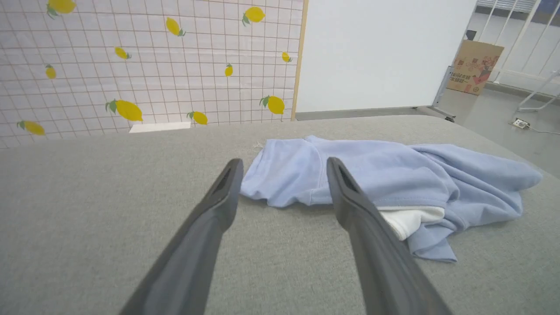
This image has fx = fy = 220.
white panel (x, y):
(380,53)
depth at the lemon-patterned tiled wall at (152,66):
76 centimeters
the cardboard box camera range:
214 centimeters
